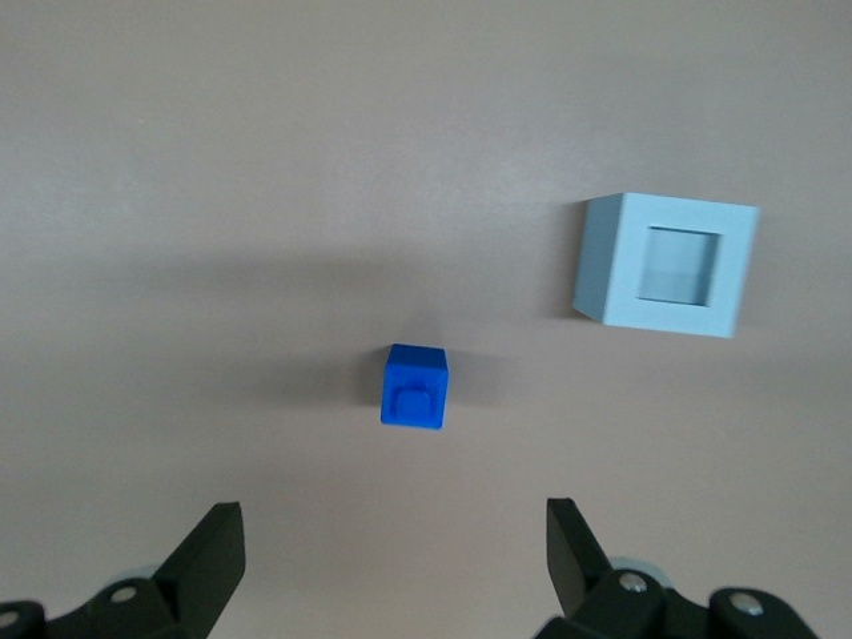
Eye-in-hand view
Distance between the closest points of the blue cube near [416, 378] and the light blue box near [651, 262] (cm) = 10.9 cm
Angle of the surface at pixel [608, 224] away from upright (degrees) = 0 degrees
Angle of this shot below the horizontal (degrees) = 80 degrees
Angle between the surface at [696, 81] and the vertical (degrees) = 90 degrees
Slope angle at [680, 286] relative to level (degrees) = 6 degrees
